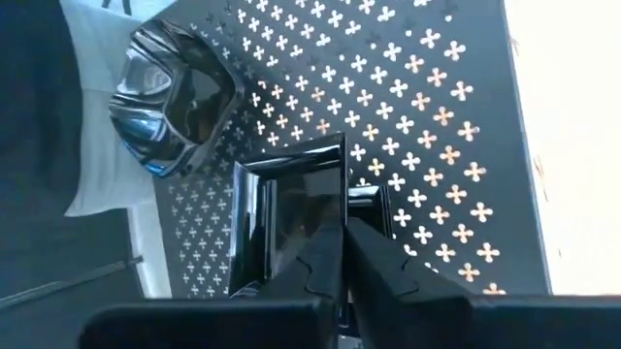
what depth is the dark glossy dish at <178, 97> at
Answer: about 0.164 metres
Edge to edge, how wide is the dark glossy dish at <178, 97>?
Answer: about 0.067 metres
